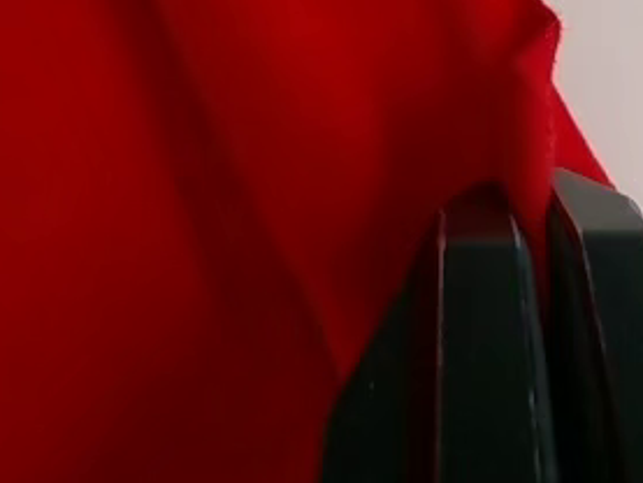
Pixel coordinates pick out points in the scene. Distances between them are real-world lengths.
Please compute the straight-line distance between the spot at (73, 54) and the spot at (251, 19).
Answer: Around 2.2 cm, point to point.
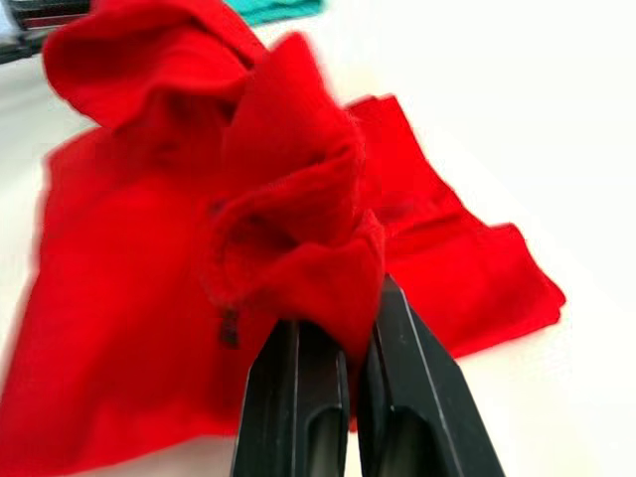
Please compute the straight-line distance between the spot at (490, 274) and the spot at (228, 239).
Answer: Around 13.1 cm, point to point.
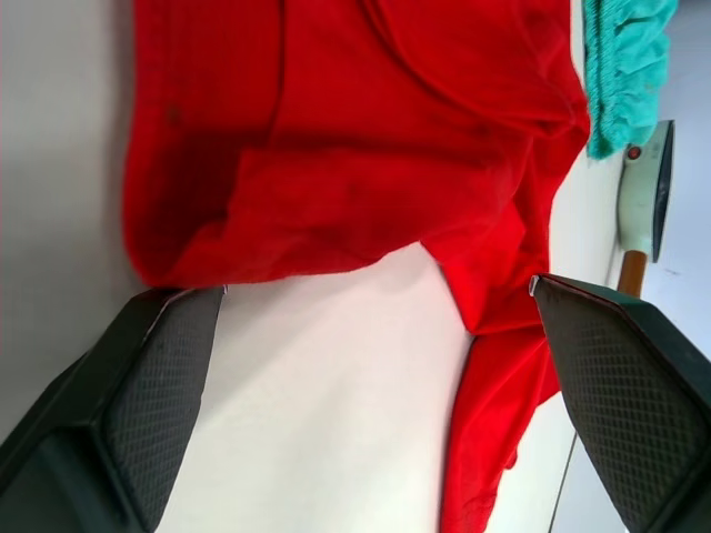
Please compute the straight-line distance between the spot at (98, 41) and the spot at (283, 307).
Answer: Around 6.7 cm, point to point.
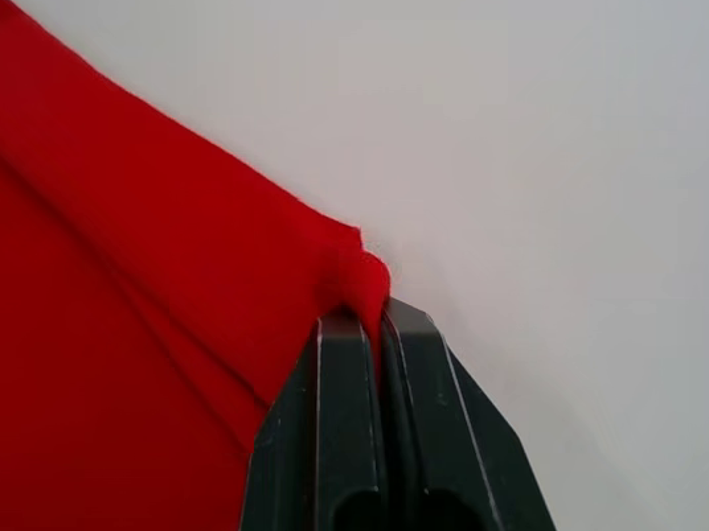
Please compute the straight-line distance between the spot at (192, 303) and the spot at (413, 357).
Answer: Around 5.6 cm, point to point.
